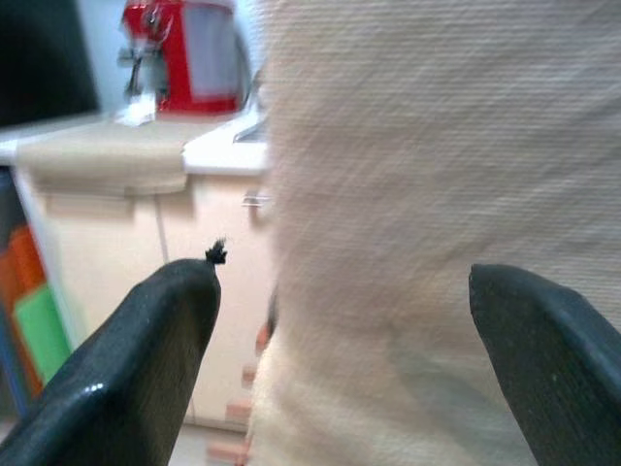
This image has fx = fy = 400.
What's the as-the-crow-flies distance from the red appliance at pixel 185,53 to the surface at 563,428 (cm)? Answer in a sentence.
It comes to 98.2 centimeters.
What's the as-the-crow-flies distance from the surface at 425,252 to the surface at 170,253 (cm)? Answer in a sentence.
It comes to 74.3 centimeters.
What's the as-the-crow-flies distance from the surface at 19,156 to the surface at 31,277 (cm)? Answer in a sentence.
It comes to 28.1 centimeters.
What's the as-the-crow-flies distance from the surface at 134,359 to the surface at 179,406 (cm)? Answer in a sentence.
It comes to 2.2 centimeters.
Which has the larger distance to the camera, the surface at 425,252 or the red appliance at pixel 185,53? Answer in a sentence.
The red appliance at pixel 185,53 is further away.
